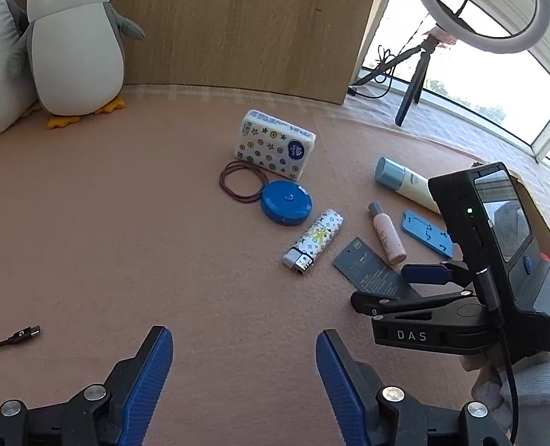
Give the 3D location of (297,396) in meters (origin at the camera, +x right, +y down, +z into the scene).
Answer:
(0.018, 0.124, 0.194)

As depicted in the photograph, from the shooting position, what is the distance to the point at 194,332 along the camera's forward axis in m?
0.20

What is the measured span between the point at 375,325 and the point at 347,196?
181 mm

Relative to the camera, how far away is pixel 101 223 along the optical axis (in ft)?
0.78

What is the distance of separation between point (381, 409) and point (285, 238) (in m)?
0.21

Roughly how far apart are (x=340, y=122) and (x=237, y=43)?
0.19m

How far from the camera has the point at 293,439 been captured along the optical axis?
0.569ft

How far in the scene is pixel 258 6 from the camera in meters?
0.35

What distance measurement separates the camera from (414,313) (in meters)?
0.18

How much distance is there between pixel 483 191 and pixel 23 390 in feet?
1.06

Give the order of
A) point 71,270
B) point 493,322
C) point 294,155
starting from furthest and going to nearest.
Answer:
point 294,155
point 71,270
point 493,322

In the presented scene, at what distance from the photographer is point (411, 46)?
0.48 metres

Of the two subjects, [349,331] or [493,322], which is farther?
[349,331]

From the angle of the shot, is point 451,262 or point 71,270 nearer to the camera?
point 71,270

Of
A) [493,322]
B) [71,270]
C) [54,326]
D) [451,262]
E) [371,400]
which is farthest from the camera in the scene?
[451,262]

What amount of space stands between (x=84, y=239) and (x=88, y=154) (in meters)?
0.12

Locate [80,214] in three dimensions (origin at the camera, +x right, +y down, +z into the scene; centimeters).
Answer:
(-17.5, -1.2, 23.7)

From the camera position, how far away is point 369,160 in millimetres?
398

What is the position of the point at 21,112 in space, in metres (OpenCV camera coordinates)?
(-0.332, -0.161, 0.285)

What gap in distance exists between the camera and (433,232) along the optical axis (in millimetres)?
337

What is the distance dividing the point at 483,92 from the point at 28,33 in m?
1.00

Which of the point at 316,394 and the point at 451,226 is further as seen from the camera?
the point at 316,394

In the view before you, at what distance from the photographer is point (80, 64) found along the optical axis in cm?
26.1
